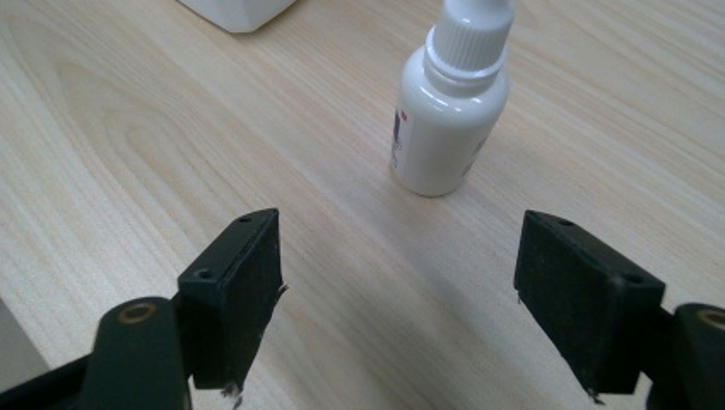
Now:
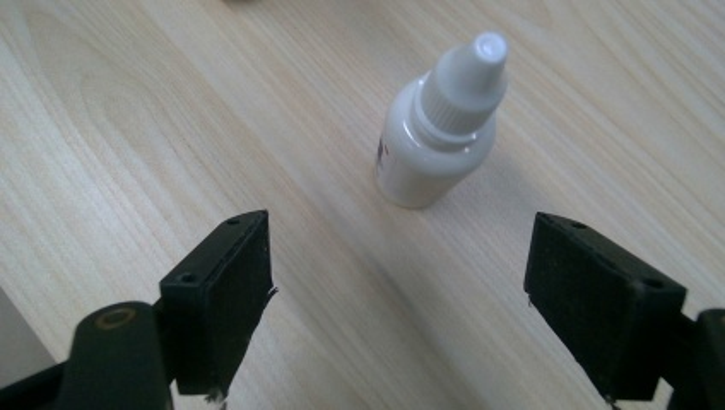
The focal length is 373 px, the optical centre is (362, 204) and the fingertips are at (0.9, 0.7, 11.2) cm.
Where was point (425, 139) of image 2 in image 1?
[441, 85]
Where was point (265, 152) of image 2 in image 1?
[282, 160]
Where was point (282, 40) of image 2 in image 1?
[290, 62]
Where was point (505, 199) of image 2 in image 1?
[528, 180]
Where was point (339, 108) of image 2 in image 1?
[349, 114]
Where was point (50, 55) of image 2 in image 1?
[77, 98]
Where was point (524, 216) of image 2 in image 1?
[551, 197]
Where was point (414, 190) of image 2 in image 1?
[434, 163]
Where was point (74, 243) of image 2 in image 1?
[93, 266]
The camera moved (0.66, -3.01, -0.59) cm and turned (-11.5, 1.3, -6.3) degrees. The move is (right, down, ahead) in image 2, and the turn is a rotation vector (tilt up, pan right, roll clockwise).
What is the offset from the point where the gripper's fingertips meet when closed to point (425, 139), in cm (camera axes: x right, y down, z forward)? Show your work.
In image 1: (441, 85)
Lens distortion: small
With the camera's turn undone = (441, 85) rotated by (11.5, -1.3, 6.3) degrees = (457, 7)
Shift in y = 7 - 139 = -132 px
Pixels from centre = 7 - 204 = -197 px
Depth = (focal length × move down - pixels from centre × move ahead) / shift = (373 × (-3.01) - (-197) × (-0.59)) / (-132) = (-1122.73 - 116.23) / (-132) = -1238.96 / (-132) = 9.4 cm
Right of the camera = (x - centre x) × depth / focal length = (425 - 362) × 9.4 / 373 = 1.6 cm
Down from the camera = (y - centre y) × depth / focal length = (139 - 204) × 9.4 / 373 = -1.6 cm
Offset = (right, down, depth) - fingertips = (1.6, -1.6, 9.4) - (0.9, 0.7, 11.2) = (0.7, -2.3, -1.8) cm
Between the fingers? no
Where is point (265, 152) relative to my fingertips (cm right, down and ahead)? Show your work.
In image 1: (282, 160)
Lens distortion: small
With the camera's turn undone = (282, 160) rotated by (11.5, -1.3, 6.3) degrees = (279, 71)
Shift in y = 71 - 152 = -81 px
Pixels from centre = 71 - 204 = -133 px
Depth = (focal length × move down - pixels from centre × move ahead) / shift = (373 × (-3.01) - (-133) × (-0.59)) / (-81) = (-1122.73 - 78.47) / (-81) = -1201.2 / (-81) = 14.8 cm
Right of the camera = (x - centre x) × depth / focal length = (265 - 362) × 14.8 / 373 = -3.8 cm
Down from the camera = (y - centre y) × depth / focal length = (152 - 204) × 14.8 / 373 = -2.1 cm
Offset = (right, down, depth) - fingertips = (-3.8, -2.1, 14.8) - (0.9, 0.7, 11.2) = (-4.7, -2.8, 3.6) cm
Between the fingers? no
